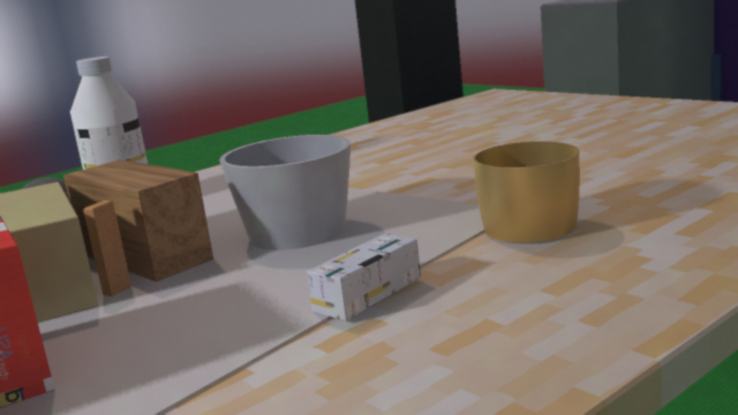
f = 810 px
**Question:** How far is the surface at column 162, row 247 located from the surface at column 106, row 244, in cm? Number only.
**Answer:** 4

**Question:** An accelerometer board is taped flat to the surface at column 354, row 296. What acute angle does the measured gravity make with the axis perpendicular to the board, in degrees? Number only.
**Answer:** 90

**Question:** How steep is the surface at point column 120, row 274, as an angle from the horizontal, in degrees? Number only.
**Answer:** 90

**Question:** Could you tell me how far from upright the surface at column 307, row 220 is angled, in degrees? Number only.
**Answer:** 11

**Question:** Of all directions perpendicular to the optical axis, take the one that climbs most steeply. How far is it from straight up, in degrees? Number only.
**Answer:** 17

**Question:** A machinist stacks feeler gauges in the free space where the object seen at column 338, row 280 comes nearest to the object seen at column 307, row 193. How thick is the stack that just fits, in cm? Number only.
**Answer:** 8

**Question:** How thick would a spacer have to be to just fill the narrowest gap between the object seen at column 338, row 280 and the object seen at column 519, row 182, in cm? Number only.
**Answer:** 8

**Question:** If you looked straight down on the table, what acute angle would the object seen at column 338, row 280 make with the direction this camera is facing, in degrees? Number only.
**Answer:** 43

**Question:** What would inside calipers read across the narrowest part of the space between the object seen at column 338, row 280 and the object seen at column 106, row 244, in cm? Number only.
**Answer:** 16

